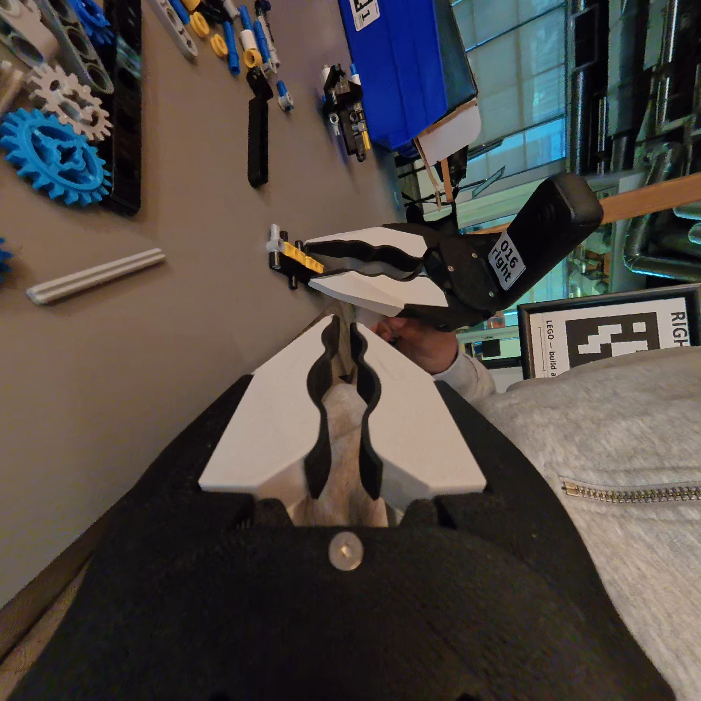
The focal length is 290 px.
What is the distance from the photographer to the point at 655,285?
316.7cm

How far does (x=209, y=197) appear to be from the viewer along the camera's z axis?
0.13 meters

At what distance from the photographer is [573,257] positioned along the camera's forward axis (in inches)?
193.19

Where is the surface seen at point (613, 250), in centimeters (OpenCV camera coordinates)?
(298.1, -113.6, 333.3)

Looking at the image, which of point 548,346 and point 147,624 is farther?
point 548,346

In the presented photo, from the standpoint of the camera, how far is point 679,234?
2649 mm

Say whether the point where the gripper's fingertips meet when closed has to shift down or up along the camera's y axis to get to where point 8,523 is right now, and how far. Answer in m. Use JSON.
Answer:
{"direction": "down", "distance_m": 0.053}

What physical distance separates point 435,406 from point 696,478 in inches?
7.32

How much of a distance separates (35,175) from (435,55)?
1.432 ft

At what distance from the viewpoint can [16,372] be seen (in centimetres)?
6.9

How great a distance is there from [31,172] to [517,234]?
25.5 cm

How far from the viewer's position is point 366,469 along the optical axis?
77mm

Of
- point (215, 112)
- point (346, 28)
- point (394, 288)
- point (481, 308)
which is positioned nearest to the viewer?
point (215, 112)

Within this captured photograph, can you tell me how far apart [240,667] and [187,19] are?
0.688ft

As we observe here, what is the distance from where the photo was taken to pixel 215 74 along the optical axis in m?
0.14

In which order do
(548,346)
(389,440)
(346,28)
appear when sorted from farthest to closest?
(548,346)
(346,28)
(389,440)

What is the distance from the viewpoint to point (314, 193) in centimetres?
22.7

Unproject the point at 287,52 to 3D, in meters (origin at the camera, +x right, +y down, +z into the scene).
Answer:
(-0.047, -0.219, 0.216)

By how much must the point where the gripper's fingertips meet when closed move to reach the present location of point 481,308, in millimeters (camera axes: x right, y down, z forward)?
(101, -18, 75)

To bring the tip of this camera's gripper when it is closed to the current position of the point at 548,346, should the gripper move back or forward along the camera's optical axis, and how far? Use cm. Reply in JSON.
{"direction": "forward", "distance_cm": 51.3}

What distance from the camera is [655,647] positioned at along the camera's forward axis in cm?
11.7

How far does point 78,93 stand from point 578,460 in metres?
0.29

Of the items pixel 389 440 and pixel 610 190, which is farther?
pixel 610 190

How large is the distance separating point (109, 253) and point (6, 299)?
0.094 feet

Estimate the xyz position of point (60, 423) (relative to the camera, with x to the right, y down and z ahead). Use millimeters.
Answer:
(-74, 19, 75)

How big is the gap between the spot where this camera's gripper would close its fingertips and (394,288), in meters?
0.06
